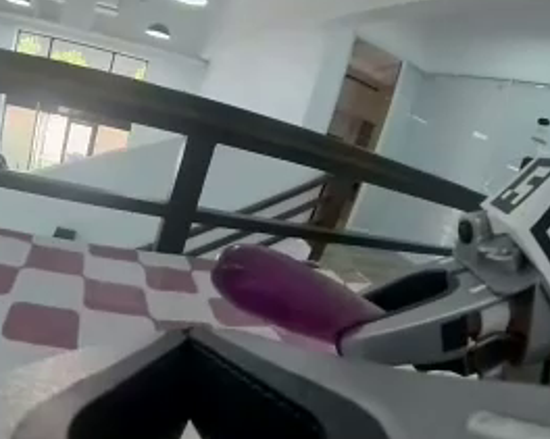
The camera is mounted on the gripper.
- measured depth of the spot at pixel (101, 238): 1.81 metres
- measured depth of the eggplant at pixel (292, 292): 0.20 metres
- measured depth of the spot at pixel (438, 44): 3.31 metres
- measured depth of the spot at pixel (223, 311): 0.46 metres
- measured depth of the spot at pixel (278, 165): 2.47 metres
